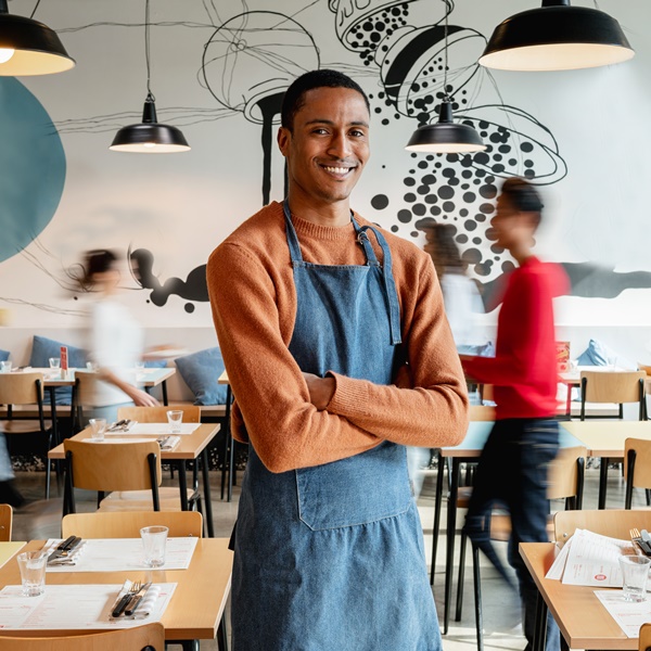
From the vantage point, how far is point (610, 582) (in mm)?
2158

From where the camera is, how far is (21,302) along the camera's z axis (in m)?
7.20

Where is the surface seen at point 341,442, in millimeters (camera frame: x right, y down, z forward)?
(27, 201, 1483)

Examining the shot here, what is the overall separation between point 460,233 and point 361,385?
5.96 meters

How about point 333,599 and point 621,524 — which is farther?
point 621,524

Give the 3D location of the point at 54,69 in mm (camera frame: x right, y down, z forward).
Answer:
(-1065, -1005, 3385)

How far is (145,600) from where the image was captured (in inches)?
81.1

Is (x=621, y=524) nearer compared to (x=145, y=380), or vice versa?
(x=621, y=524)

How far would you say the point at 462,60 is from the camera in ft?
23.5

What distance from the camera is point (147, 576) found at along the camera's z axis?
7.40 feet

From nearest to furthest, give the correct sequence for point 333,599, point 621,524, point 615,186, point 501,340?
point 333,599 < point 621,524 < point 501,340 < point 615,186

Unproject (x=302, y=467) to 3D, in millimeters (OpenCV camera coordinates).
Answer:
(-40, 242, 1469)

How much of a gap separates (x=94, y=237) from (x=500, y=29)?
5027 mm

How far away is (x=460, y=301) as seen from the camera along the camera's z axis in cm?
486

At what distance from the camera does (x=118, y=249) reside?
725 cm

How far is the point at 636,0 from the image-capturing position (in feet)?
23.4

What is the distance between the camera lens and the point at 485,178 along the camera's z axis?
722 centimetres

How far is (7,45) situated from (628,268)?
18.4 ft

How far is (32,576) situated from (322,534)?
39.1 inches

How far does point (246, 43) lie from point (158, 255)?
1.90 meters

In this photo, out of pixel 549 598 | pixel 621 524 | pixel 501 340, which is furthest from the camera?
pixel 501 340

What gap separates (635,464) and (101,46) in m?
5.58
